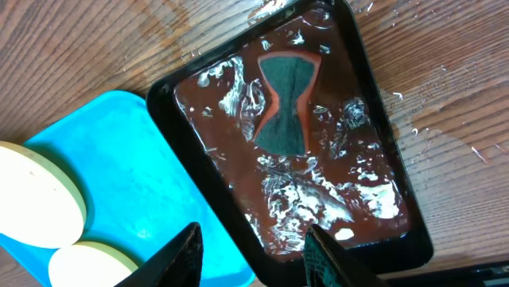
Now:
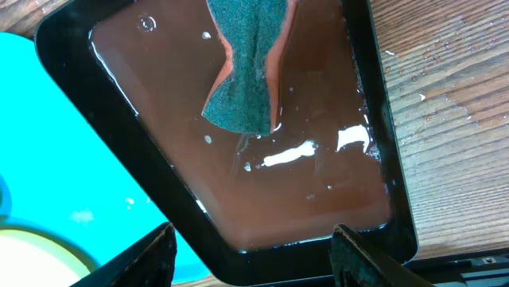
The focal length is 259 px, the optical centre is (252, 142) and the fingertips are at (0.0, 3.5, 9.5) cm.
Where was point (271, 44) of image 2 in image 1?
[302, 92]
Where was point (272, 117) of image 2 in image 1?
[305, 142]
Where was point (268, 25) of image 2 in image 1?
[301, 80]
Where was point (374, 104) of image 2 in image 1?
[382, 133]
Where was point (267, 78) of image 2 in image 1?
[299, 114]
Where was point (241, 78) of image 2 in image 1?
[284, 115]
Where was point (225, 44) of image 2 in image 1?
[273, 93]
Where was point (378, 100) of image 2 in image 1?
[387, 128]
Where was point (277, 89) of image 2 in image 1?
[307, 122]
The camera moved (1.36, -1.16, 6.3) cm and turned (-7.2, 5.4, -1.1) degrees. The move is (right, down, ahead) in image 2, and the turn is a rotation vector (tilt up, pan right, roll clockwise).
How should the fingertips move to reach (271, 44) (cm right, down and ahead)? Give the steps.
In image 1: (302, 92)
Lens distortion: small
Corrected for the turn = (302, 92) rotated by (7.2, -5.4, 1.1) degrees = (280, 59)
Shift in y = 59 - 44 = 15 px
Pixels from centre = 59 - 142 = -83 px
Depth = (focal length * move down - pixels from centre * move ahead) / shift = (259 * (-1.16) - (-83) * 6.3) / 15 = (-300.44 - (-522.9)) / 15 = 222.46 / 15 = 14.8 cm
Right of the camera = (x - centre x) * depth / focal length = (271 - 252) * 14.8 / 259 = 1.1 cm
Down from the camera = (y - centre y) * depth / focal length = (44 - 142) * 14.8 / 259 = -5.6 cm
From the fingertips = (right, down, depth) - fingertips = (1.1, -5.6, 14.8) - (0.0, 3.5, 9.5) = (1.1, -9.1, 5.3) cm
Between the fingers? no
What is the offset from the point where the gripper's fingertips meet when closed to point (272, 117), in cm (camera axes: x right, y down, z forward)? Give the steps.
In image 1: (305, 142)
Lens distortion: small
Corrected for the turn = (305, 142) rotated by (7.2, -5.4, 1.1) degrees = (281, 110)
Shift in x = 281 - 272 = 9 px, too small to triangulate
Estimated depth ≈ 17.8 cm
Right of the camera = (x - centre x) * depth / focal length = (272 - 252) * 17.8 / 259 = 1.4 cm
Down from the camera = (y - centre y) * depth / focal length = (117 - 142) * 17.8 / 259 = -1.7 cm
From the fingertips = (right, down, depth) - fingertips = (1.4, -1.7, 17.8) - (0.0, 3.5, 9.5) = (1.4, -5.2, 8.3) cm
Between the fingers? no
